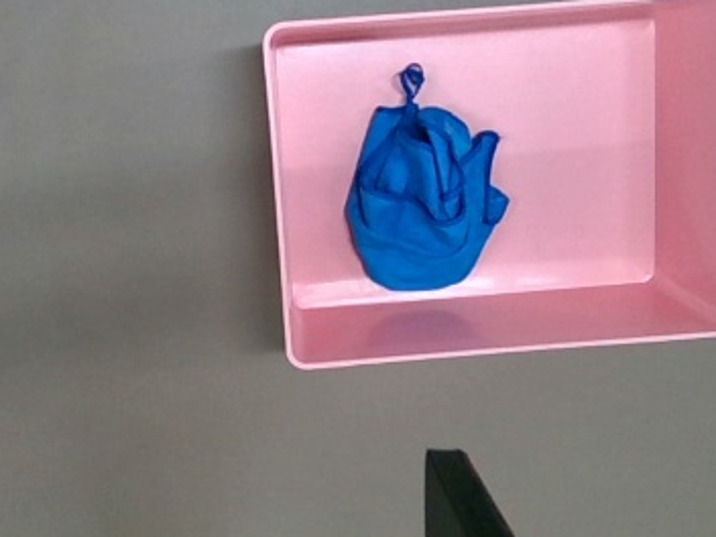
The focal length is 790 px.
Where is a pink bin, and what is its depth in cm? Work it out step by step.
Pixel: (613, 100)
Edges: (503, 10), (529, 348)
Apparent size = sqrt((529 - 503)^2 + (348 - 10)^2) = 339 px
Actual size ≈ 25.4 cm
Depth = focal length * actual size / apparent size = 790 * 25.4 / 339 = 59.2 cm
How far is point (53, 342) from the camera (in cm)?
65.2
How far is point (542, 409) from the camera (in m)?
0.659
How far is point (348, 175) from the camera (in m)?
0.630
